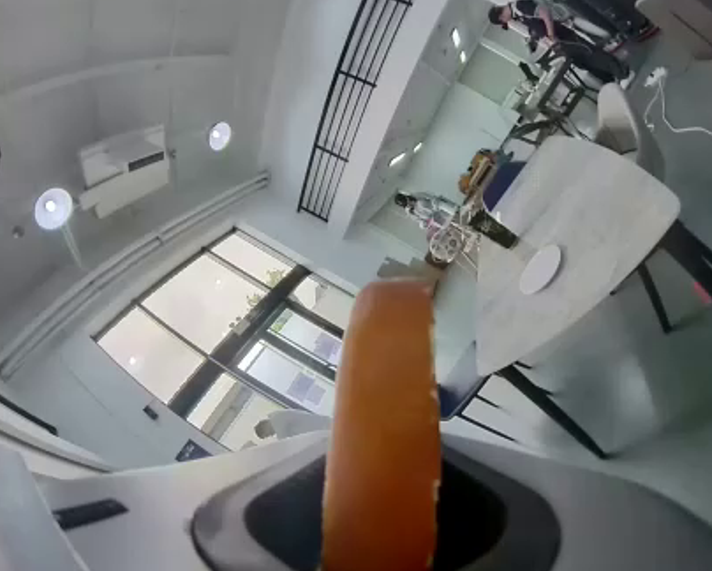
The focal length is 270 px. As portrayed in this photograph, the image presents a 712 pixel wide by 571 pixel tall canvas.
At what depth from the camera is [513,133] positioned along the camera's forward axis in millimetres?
2392

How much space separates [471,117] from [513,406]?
6.461 meters

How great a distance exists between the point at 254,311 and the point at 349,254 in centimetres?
223.0

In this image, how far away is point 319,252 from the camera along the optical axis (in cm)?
525.1

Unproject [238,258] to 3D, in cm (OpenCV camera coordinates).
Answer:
(-225.5, -53.8, 493.2)

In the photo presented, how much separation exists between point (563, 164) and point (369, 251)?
5.032 m

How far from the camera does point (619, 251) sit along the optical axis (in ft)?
1.205

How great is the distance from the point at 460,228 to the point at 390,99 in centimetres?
261.4

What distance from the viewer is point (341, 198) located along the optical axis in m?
5.505

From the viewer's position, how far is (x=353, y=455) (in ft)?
0.194

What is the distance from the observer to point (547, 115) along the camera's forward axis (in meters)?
2.082

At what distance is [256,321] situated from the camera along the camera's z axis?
4.213 metres

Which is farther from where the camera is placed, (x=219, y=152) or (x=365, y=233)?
(x=365, y=233)

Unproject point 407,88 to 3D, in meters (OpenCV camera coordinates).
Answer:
(0.801, -3.278, 3.823)

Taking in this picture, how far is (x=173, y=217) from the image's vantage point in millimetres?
4163

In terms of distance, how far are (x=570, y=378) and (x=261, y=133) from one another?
644.1cm

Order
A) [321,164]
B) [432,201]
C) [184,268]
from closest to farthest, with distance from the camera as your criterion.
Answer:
[432,201]
[184,268]
[321,164]

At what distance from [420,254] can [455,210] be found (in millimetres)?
3060

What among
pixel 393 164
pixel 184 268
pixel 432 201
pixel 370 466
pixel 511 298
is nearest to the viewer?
pixel 370 466

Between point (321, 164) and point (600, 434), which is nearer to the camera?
point (600, 434)

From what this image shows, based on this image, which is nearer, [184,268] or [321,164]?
[184,268]

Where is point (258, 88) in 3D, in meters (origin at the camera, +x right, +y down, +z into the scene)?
(-1.946, -3.821, 4.441)

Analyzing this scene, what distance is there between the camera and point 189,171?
4.499 meters
